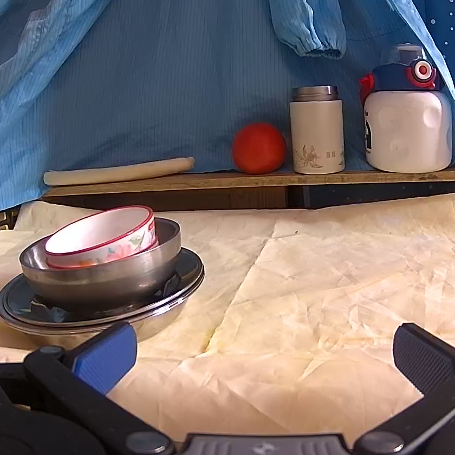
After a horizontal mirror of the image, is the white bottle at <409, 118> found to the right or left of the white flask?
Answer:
left
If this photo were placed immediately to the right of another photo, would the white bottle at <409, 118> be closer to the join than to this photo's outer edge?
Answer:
no
